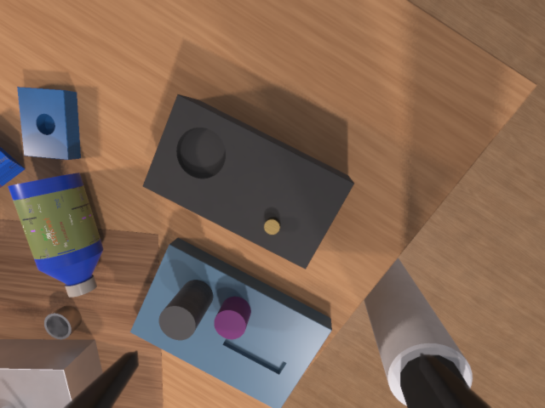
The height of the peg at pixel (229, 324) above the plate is 2.9 cm.
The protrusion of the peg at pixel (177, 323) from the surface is 5.6 cm.
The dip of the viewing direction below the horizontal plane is 75 degrees.
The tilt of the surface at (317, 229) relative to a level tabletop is 0 degrees.
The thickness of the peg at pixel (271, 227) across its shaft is 1.4 cm.
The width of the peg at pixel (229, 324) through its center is 3.4 cm.
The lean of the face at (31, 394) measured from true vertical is 90 degrees.
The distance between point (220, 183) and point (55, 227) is 18.0 cm.
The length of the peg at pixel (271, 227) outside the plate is 0.9 cm.
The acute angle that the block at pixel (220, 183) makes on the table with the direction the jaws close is 26 degrees.
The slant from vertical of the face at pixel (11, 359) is 0 degrees.
